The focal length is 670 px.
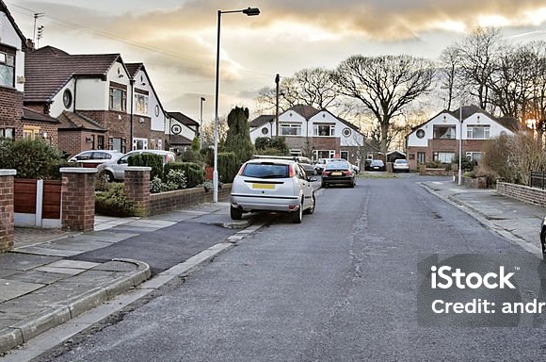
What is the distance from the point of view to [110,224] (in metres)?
14.6

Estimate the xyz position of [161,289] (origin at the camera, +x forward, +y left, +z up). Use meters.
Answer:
(8.70, 1.42, -1.40)

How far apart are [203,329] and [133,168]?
1040 cm

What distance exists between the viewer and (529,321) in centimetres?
669

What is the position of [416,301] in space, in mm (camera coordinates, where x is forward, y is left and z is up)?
(7690, -1679, -1404)

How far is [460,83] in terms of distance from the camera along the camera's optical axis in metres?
75.6

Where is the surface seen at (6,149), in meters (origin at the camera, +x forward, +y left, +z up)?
(14.93, 5.75, 0.68)

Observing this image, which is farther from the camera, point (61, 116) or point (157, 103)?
point (157, 103)

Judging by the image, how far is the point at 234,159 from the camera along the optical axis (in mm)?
29414

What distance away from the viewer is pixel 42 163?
15120 mm

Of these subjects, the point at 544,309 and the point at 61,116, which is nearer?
the point at 544,309

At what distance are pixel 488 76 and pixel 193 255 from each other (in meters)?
69.4

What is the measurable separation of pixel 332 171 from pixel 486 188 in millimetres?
8750

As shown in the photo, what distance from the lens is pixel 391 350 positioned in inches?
225

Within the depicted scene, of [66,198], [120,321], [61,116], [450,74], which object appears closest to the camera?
[120,321]

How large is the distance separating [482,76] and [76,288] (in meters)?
73.0

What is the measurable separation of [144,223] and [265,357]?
33.4ft

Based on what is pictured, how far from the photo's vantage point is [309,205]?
63.0ft

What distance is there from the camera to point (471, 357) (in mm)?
5497

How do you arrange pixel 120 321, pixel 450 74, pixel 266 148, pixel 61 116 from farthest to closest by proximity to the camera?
1. pixel 450 74
2. pixel 266 148
3. pixel 61 116
4. pixel 120 321

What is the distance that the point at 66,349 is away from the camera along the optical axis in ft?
19.6

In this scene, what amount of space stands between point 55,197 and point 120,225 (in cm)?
168

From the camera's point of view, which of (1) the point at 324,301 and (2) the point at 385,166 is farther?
(2) the point at 385,166
